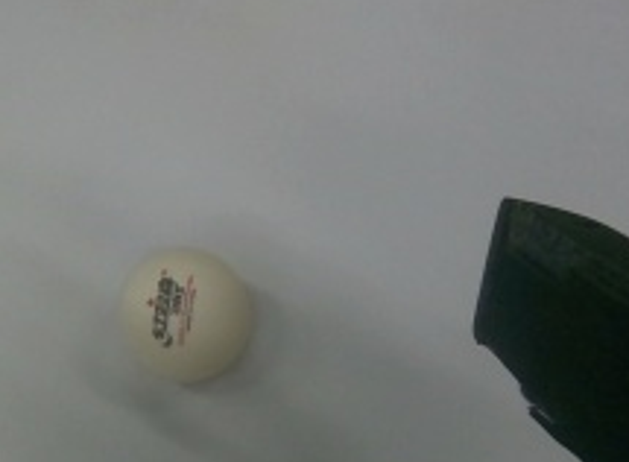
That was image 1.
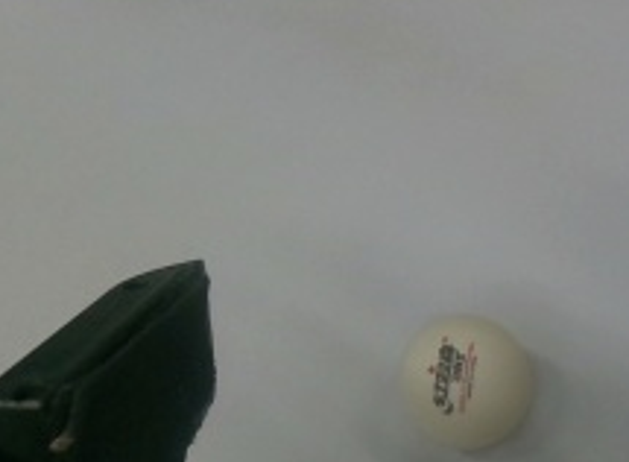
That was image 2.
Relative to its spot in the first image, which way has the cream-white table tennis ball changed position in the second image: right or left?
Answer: Right
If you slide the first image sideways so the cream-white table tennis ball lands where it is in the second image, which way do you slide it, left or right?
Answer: Right
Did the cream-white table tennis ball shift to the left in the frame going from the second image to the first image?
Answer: Yes
